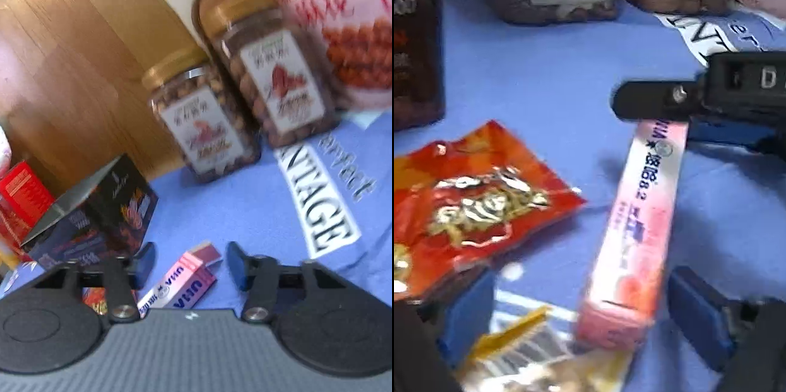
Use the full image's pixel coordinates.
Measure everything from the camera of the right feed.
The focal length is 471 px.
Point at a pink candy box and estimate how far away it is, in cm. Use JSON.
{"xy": [637, 233], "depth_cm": 15.0}
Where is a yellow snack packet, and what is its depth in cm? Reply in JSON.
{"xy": [540, 372], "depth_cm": 14.4}
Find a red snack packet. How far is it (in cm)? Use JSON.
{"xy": [445, 214], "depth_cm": 16.9}
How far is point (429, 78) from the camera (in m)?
0.21
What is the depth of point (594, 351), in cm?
15.2
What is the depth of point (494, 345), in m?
0.15
